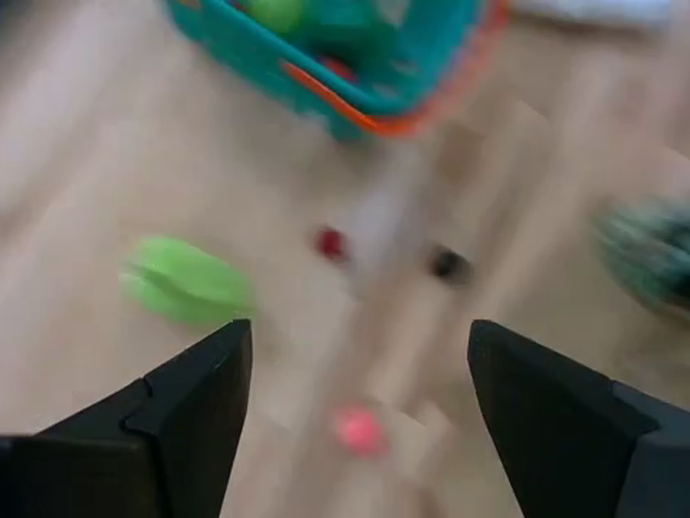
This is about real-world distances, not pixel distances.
How far does point 545,104 sit from point 408,461? No need to be exact.

Just about 32 cm.

Which is more close to camera, point 408,461 or point 545,104?

Point 408,461 is closer to the camera.

Distance of point 649,392 from camera < 48 cm?

Yes

I want to know how far point 282,151 is from the camera. No need to be exact.

Depth: 36 cm.

Report the depth value at point 117,207. No need to be exact.

32 cm or so.

Depth to point 206,169, please. No need to be exact.

Around 34 cm.

